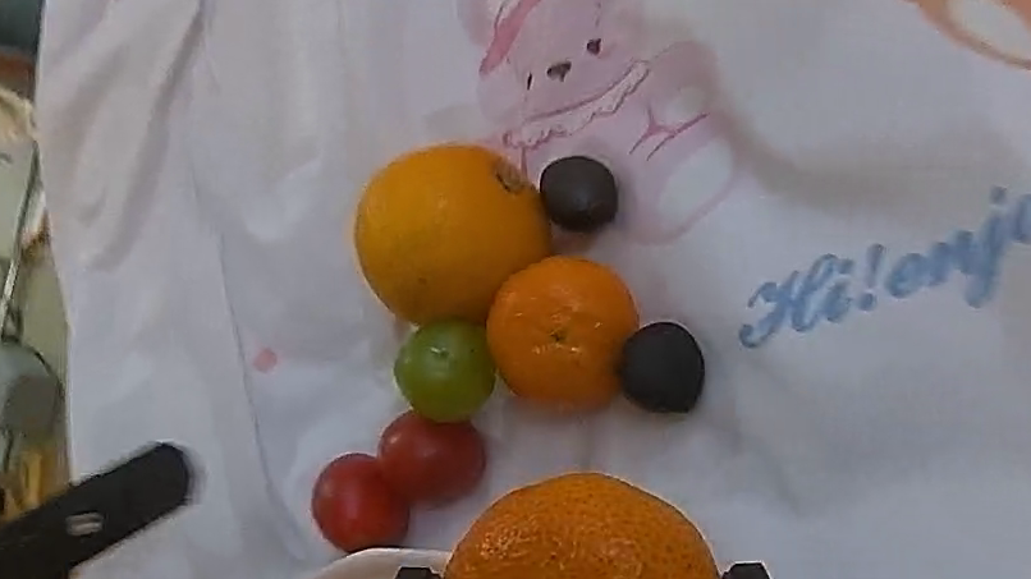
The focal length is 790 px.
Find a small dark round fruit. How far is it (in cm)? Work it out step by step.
Position in the image: (659, 359)
Endpoints: (662, 322), (662, 412)
Apparent size = 412 − 322 = 90 px
Real size ≈ 2.4 cm
Depth = focal length × real size / apparent size = 790 × 2.4 / 90 = 21.1 cm
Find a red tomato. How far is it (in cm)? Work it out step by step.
Position in the image: (360, 509)
Endpoints: (352, 454), (366, 549)
Apparent size = √((366 − 352)² + (549 − 454)²) = 96 px
Real size ≈ 3.0 cm
Depth = focal length × real size / apparent size = 790 × 3.0 / 96 = 24.7 cm
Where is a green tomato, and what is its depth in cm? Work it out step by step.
Position in the image: (445, 371)
Endpoints: (432, 324), (456, 420)
Apparent size = √((456 − 432)² + (420 − 324)²) = 99 px
Real size ≈ 2.9 cm
Depth = focal length × real size / apparent size = 790 × 2.9 / 99 = 23.1 cm
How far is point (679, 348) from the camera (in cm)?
20.6
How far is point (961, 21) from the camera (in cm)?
17.6
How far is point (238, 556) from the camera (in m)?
0.283
